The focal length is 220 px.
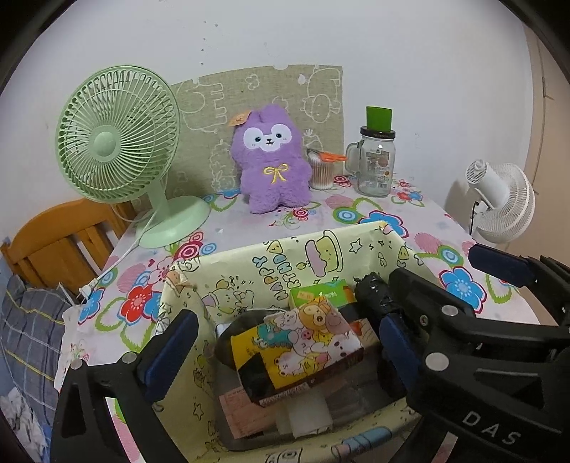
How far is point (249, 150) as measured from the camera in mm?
367

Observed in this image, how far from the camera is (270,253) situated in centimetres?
17.4

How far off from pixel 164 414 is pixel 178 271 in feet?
0.362

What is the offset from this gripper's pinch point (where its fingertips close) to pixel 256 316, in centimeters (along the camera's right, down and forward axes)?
(-2.7, 2.4, 5.6)

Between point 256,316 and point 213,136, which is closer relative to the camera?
point 256,316

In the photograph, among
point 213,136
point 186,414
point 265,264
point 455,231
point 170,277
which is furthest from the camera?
point 213,136

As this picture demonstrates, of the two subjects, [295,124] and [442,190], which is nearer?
[295,124]

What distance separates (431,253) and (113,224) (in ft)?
2.276

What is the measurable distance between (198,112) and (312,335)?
47.5 centimetres

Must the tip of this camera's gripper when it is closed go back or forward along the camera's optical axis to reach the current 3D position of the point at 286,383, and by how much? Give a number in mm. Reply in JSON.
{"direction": "back", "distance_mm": 24}

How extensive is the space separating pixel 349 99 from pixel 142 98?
42.8 centimetres

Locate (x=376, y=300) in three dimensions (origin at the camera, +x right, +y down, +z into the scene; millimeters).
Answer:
(70, 40, 160)

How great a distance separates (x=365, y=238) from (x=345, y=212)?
20.6cm

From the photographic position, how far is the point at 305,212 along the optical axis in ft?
1.297

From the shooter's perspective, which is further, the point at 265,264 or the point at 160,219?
the point at 160,219

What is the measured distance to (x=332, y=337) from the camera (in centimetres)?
12.1

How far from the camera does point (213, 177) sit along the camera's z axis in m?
0.480

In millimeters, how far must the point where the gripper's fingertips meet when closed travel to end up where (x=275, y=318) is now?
16

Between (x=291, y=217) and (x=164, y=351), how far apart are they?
0.333m

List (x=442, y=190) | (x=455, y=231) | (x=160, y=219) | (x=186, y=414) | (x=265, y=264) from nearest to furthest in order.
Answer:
(x=186, y=414) < (x=265, y=264) < (x=455, y=231) < (x=160, y=219) < (x=442, y=190)

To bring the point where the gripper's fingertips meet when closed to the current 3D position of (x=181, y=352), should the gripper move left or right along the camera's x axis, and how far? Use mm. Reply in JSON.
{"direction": "left", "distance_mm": 49}

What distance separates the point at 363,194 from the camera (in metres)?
0.435

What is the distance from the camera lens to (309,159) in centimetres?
43.5

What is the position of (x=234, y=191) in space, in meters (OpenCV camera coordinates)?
(-0.123, -0.135, 0.492)

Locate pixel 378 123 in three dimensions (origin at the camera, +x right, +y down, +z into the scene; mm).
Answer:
(170, -236, 335)

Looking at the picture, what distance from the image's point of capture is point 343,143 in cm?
47.8

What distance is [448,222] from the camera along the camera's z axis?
1.118ft
